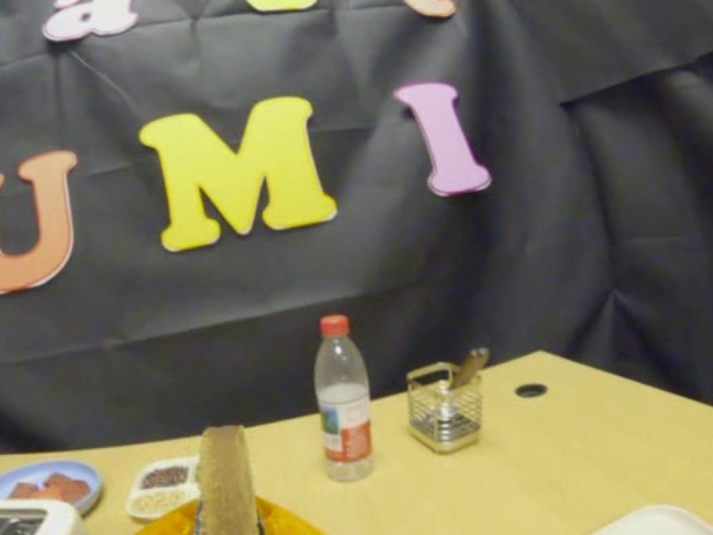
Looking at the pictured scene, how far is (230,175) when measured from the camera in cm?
84.9

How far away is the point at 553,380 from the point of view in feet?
2.299

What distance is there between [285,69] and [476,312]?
0.773m

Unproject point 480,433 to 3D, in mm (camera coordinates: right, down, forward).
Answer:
(181, 249, 542)

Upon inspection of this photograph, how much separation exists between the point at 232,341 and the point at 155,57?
2.430ft

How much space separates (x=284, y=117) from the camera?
0.889 meters

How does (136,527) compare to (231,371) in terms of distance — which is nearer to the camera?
(136,527)

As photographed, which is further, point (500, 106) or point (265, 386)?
point (500, 106)

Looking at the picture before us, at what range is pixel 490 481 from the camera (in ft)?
1.433

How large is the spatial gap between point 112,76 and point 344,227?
64.3 centimetres

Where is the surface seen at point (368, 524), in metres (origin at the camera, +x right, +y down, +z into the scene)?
(0.031, 0.307, 0.388)

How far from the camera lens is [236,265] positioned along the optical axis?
2.769 ft

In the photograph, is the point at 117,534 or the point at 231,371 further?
the point at 231,371

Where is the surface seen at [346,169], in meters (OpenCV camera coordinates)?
(-0.013, -0.243, 0.928)

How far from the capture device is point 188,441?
2.114 ft

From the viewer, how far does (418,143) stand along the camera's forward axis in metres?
0.969

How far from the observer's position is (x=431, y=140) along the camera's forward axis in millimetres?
979

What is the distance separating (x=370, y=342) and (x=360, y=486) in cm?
46.3

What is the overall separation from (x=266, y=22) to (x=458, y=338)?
96.7 cm

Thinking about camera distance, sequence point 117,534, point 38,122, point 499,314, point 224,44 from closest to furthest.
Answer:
1. point 117,534
2. point 38,122
3. point 224,44
4. point 499,314

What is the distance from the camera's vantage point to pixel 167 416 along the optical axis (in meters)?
0.760

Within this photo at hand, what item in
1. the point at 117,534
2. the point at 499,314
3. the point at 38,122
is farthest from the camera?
the point at 499,314

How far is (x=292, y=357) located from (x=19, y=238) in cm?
63.3
